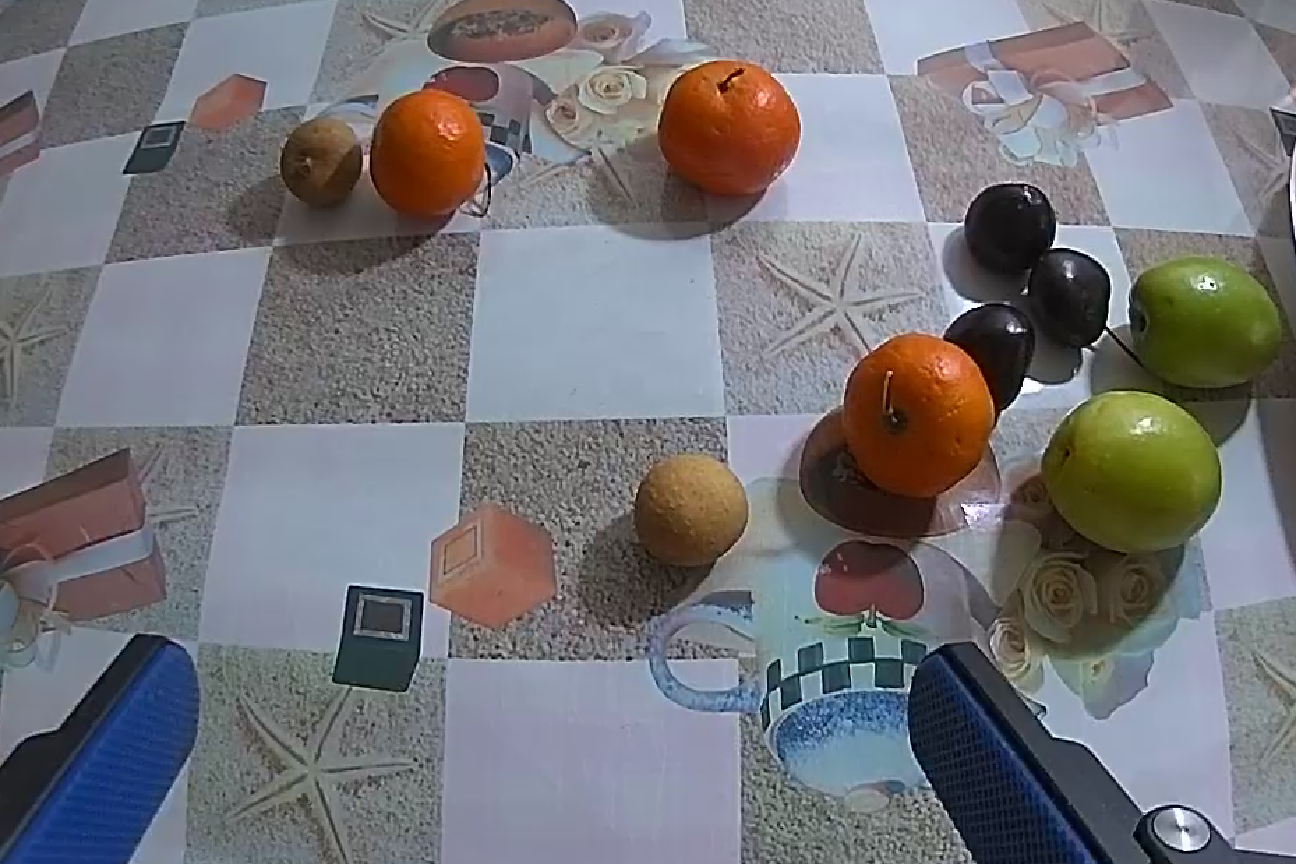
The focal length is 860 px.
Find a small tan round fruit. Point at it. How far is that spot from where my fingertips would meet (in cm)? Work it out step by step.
Where the fingertips would meet: at (544, 614), depth ≈ 13.1 cm
Small tan round fruit: at (689, 507), depth ≈ 18.1 cm
Forward = object depth - fingertip depth = 18.1 - 13.1 = 5.0 cm
Right of the fingertips ≈ 3.1 cm
Down from the fingertips ≈ -1.0 cm
Total distance = √(forward² + right² + down²) = √(5.0² + 3.1² + (-1.0)²) = 6.0 cm
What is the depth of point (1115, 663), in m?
0.171
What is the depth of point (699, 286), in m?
0.232
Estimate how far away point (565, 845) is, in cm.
17.1
